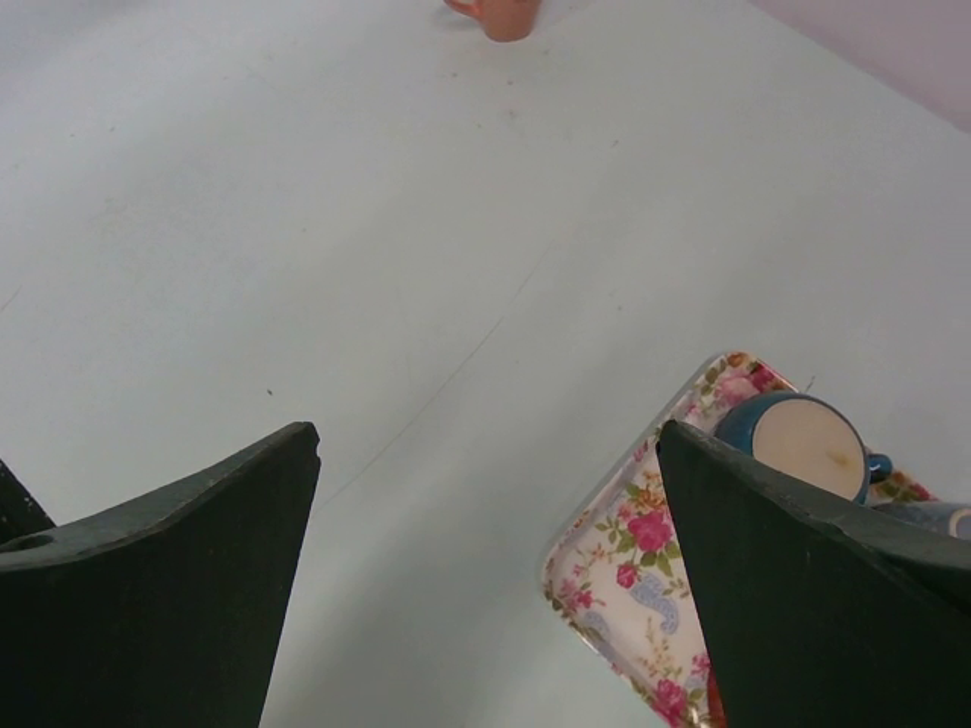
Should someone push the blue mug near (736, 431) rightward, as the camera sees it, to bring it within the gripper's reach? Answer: no
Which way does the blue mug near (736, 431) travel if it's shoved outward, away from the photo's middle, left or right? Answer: right
